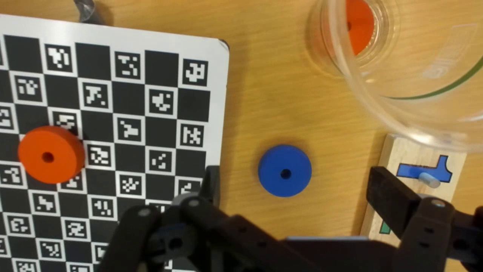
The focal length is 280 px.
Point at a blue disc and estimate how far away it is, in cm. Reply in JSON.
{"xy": [285, 170], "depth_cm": 19.9}
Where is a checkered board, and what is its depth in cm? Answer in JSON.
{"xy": [159, 132], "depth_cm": 17.9}
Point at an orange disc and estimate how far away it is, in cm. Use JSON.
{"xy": [360, 25], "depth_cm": 16.8}
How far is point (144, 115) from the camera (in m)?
0.175
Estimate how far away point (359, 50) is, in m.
0.174
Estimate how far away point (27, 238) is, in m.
0.203
